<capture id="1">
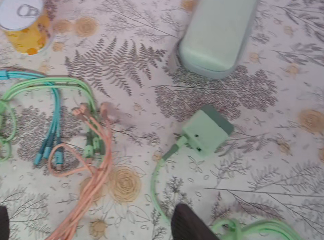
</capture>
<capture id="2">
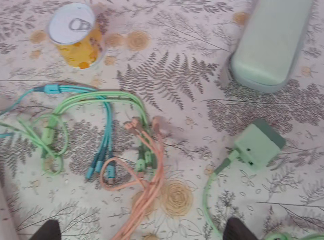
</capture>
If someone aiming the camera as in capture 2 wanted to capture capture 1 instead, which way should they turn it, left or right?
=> Right
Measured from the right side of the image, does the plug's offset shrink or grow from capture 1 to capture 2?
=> Shrink
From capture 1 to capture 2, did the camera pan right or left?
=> Left
